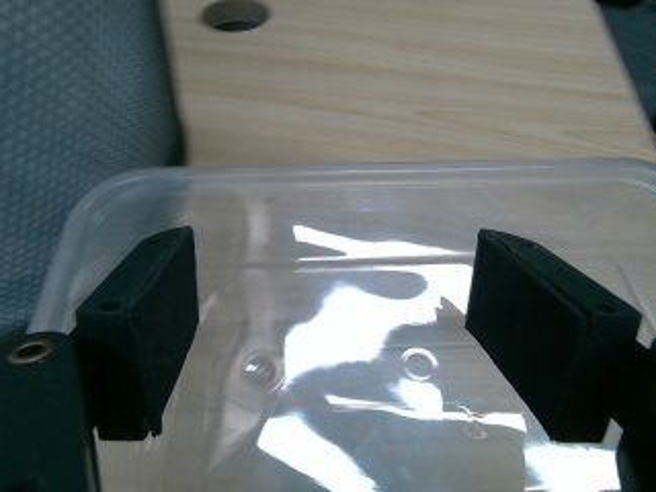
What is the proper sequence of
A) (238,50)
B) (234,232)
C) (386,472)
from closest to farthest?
(386,472) → (234,232) → (238,50)

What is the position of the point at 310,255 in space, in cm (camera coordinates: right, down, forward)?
(-0.9, 0.4, 21.4)

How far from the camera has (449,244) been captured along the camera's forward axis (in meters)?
0.223

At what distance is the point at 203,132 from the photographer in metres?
0.258

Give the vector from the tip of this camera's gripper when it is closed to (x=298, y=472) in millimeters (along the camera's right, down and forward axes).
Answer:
(-12, 74, 48)

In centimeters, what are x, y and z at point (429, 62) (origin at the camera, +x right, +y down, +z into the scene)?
(7.0, -12.7, 31.3)

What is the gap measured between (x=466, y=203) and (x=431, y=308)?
2.52 inches

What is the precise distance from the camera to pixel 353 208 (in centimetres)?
22.9

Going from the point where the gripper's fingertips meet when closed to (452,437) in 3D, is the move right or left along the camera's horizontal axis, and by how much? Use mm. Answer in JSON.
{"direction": "right", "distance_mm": 46}

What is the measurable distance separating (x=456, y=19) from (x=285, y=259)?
255mm

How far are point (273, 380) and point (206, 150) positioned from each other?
138 millimetres

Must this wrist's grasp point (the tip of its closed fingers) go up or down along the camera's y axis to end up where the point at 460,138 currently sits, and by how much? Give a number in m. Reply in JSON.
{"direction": "up", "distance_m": 0.072}

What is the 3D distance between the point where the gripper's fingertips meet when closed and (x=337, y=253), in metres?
0.104

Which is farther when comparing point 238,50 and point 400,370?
point 238,50

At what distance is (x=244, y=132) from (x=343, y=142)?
0.058m

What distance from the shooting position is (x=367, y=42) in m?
0.324

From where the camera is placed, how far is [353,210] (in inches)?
9.02

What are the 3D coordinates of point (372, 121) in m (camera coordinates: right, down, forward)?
(0.026, -0.075, 0.273)

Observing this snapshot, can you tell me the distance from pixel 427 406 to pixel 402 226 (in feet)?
0.289

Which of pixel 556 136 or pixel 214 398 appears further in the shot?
pixel 556 136

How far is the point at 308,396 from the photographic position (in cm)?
17.6

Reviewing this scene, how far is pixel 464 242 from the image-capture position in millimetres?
223

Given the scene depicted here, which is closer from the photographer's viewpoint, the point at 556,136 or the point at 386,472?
the point at 386,472

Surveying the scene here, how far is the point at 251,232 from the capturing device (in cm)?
21.8

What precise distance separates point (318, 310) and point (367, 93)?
159mm

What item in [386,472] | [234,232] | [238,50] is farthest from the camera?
[238,50]

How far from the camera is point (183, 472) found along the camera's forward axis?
157 millimetres
